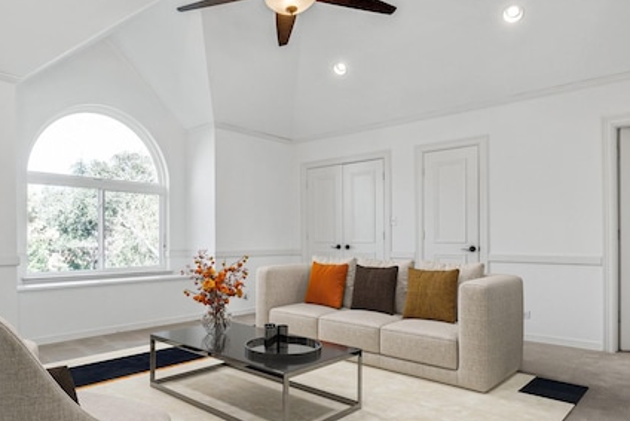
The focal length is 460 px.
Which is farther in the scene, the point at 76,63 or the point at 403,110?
the point at 403,110

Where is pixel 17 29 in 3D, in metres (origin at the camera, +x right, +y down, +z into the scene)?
(-2.62, -1.60, 3.81)

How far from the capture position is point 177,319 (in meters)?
5.64

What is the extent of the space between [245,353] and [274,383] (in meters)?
0.81

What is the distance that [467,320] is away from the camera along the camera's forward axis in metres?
3.27

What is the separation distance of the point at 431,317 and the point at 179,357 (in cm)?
217

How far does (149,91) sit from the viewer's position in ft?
19.5

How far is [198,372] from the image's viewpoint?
343 cm

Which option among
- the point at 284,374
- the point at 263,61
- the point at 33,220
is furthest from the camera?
the point at 263,61

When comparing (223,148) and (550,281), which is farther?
(223,148)

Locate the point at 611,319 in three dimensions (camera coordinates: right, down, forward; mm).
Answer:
(2778, 1048, 4722)

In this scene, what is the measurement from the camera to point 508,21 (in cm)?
488

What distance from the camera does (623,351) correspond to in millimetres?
4754

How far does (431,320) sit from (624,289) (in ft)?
7.48

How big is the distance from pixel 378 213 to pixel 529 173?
6.11ft

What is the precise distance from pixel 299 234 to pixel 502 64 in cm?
352

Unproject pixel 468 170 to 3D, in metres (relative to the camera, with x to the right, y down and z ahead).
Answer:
(1.74, -0.45, 5.62)

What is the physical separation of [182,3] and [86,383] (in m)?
3.95

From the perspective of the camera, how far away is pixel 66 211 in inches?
198

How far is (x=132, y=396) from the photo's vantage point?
116 inches

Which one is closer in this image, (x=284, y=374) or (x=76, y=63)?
(x=284, y=374)

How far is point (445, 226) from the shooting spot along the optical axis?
5.75 meters

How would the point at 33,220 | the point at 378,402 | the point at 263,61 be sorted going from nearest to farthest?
the point at 378,402, the point at 33,220, the point at 263,61
